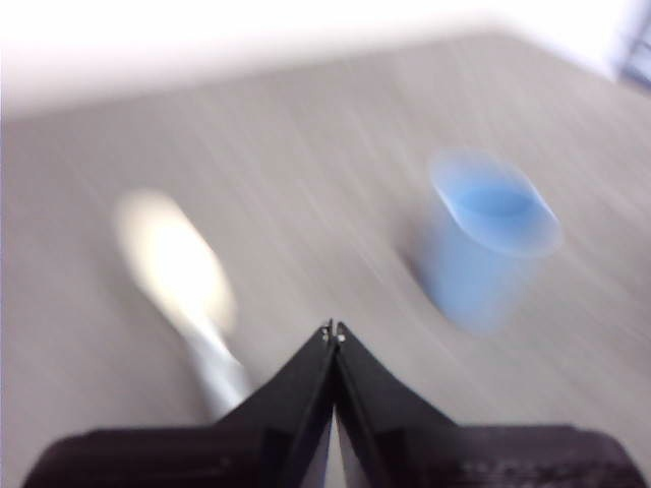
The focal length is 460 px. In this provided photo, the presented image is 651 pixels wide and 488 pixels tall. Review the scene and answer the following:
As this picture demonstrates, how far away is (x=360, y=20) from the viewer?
79.9 cm

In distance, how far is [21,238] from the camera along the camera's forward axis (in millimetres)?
410

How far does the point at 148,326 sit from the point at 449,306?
242 millimetres

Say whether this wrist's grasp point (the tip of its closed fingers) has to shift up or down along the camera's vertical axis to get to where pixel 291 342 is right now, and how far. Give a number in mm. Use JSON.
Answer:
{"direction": "down", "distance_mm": 51}

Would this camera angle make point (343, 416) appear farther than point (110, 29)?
No

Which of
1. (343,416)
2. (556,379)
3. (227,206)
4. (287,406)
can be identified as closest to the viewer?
(287,406)

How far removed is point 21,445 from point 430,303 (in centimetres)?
31.6

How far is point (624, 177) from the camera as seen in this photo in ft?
1.992

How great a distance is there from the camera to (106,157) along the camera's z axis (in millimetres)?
507

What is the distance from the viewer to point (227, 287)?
399mm

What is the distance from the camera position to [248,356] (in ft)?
1.160

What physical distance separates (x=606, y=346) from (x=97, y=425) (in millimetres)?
404

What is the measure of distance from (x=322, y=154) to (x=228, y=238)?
0.182 metres

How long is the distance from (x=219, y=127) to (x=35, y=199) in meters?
0.219

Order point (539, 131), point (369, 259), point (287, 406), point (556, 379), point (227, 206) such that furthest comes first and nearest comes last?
point (539, 131), point (227, 206), point (369, 259), point (556, 379), point (287, 406)

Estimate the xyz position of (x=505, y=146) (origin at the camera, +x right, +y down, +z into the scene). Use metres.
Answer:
(0.232, -0.132, 0.625)

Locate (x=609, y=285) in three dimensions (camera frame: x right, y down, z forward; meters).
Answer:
(0.272, 0.040, 0.457)

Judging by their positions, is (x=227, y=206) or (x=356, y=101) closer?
(x=227, y=206)

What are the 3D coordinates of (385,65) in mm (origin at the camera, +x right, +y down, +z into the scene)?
(84, -290, 750)

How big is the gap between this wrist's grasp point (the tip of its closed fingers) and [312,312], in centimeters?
26.0

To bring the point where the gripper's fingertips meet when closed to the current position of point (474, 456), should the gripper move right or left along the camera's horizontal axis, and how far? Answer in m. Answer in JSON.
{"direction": "right", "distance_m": 0.016}

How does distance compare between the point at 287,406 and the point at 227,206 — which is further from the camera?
the point at 227,206

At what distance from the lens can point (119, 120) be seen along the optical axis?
556 mm

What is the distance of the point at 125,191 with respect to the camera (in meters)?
0.472

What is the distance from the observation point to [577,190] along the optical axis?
1.876 ft

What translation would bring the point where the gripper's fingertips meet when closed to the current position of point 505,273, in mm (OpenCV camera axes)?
(126, -5, 207)

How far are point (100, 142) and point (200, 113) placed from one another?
0.418ft
